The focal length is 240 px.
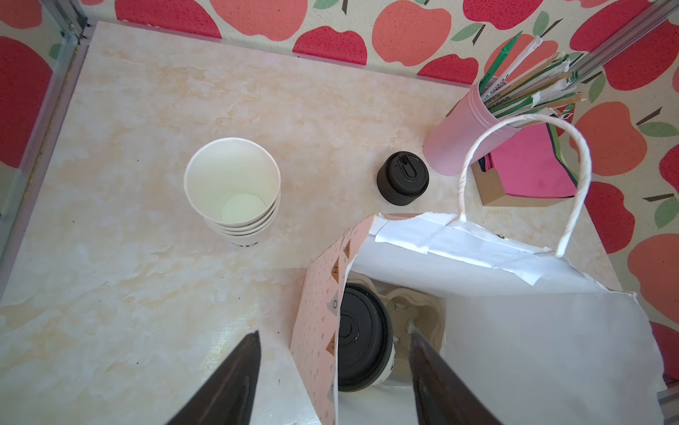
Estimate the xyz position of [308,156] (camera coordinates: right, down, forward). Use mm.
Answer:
(-49, -91, 447)

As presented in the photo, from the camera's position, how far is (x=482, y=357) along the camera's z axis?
27.8 cm

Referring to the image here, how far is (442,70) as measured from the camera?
634 millimetres

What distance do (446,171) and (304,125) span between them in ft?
1.014

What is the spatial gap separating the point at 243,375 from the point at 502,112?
0.483 metres

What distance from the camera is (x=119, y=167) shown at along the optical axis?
0.356 m

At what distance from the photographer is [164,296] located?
31.8 centimetres

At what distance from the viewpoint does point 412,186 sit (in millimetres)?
420

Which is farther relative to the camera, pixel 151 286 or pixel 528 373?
pixel 151 286

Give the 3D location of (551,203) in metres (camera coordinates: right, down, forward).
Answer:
(0.497, -0.011, 0.544)

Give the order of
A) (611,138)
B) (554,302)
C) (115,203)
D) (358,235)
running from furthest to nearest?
(611,138), (115,203), (554,302), (358,235)

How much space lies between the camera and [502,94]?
0.408 m

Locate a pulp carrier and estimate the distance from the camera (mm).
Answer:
[415, 316], 372 mm

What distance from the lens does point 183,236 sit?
0.347 metres

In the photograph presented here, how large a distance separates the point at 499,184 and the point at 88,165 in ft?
2.322

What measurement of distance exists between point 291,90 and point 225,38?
0.605ft

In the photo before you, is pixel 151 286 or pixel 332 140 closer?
pixel 151 286

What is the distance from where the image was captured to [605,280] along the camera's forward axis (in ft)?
1.788
